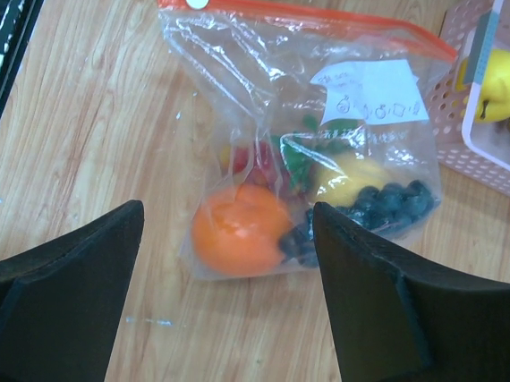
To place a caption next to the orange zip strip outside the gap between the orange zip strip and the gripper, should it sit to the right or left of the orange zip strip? Right.
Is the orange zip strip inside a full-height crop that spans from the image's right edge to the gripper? Yes.
